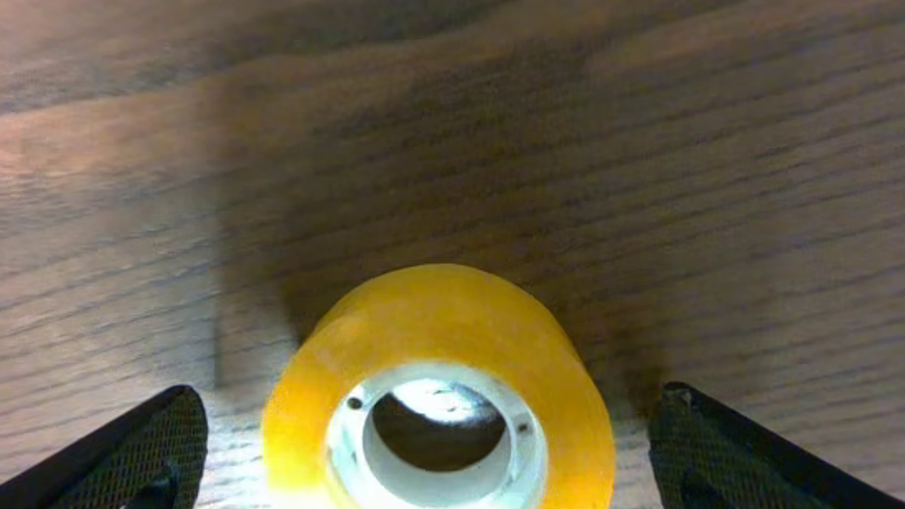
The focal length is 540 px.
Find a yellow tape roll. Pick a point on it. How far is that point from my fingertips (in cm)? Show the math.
Where the fingertips would meet: pixel (419, 429), depth ≈ 9.5 cm
Yellow tape roll: pixel (437, 323), depth ≈ 8.0 cm
Ahead = object depth - fingertip depth = 8.0 - 9.5 = -1.5 cm
Right of the fingertips ≈ 0.3 cm
Down from the fingertips ≈ -2.1 cm
Distance = sqrt(ahead^2 + right^2 + down^2) = sqrt((-1.5)^2 + 0.3^2 + (-2.1)^2) = 2.6 cm
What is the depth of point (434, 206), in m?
0.095
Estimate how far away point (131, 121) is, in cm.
9.7
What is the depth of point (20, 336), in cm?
10.8
